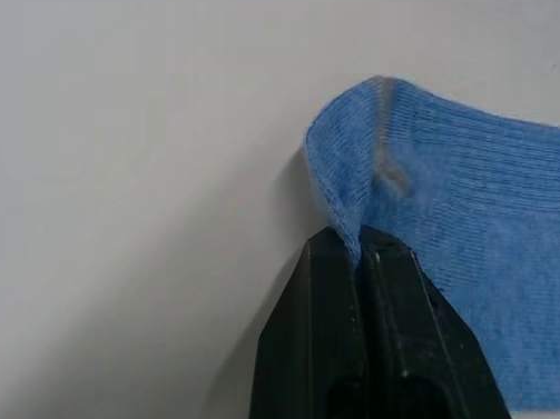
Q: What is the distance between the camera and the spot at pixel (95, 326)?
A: 9.4 cm
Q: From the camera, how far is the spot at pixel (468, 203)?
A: 10.6 cm
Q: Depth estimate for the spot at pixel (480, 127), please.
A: 11.1 cm
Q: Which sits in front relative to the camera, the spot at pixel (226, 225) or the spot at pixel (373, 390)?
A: the spot at pixel (373, 390)
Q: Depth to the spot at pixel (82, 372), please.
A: 9.2 cm
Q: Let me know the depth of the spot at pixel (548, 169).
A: 11.1 cm
